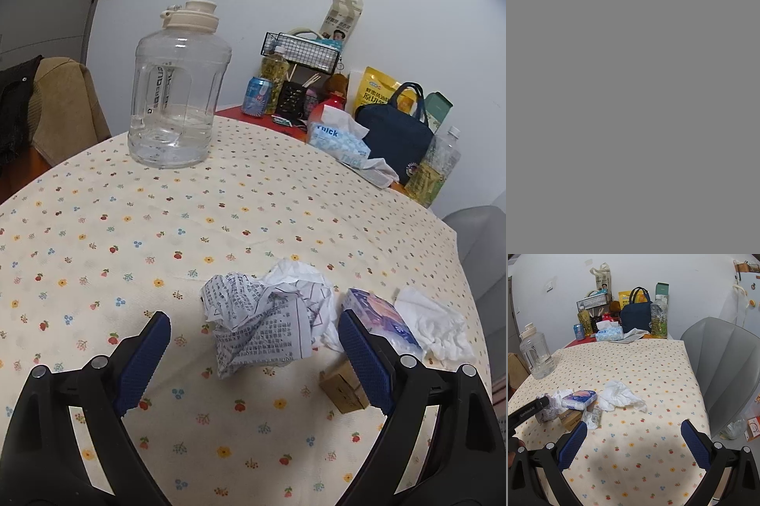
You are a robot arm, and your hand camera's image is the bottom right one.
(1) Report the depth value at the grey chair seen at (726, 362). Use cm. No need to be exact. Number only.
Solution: 42
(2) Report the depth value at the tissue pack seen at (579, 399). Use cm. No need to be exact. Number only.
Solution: 21
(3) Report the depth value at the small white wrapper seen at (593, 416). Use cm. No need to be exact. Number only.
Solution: 20
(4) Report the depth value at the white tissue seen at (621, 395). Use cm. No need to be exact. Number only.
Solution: 23
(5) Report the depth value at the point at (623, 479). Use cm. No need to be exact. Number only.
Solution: 13
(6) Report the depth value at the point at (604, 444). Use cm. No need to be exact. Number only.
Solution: 18
